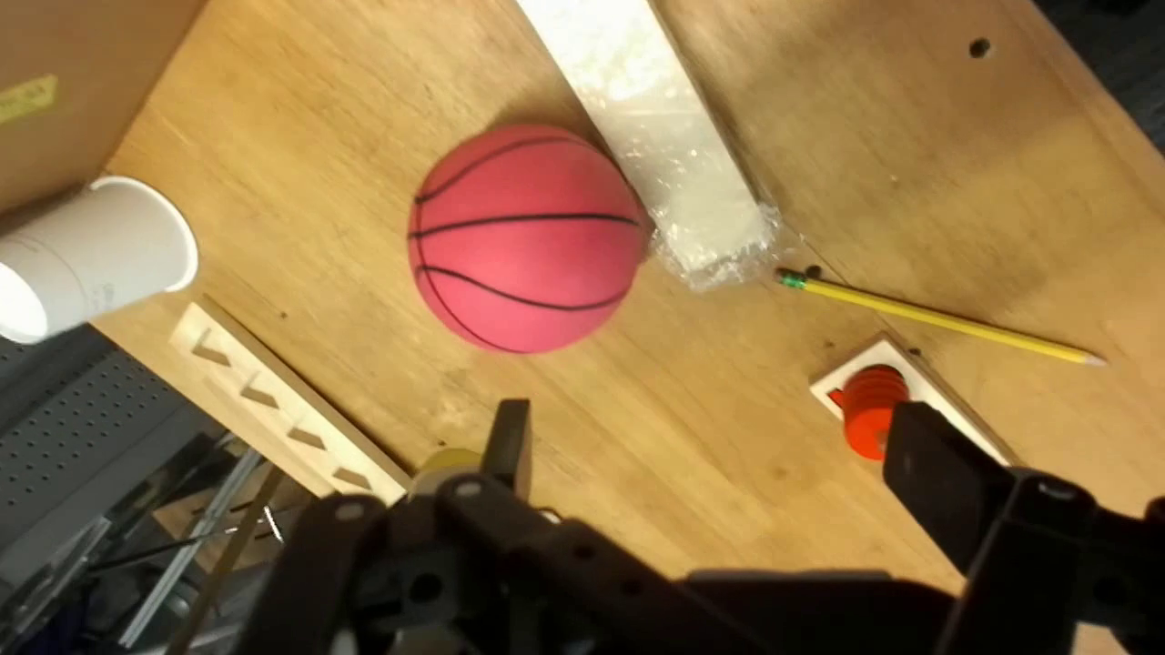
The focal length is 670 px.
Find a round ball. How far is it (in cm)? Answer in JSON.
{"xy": [528, 226], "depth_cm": 28.9}
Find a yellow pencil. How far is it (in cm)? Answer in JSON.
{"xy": [795, 280], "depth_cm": 37.9}
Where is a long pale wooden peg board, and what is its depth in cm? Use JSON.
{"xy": [240, 367], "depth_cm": 51.0}
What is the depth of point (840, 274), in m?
0.378
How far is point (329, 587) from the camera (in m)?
0.090
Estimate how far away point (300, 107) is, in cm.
41.1
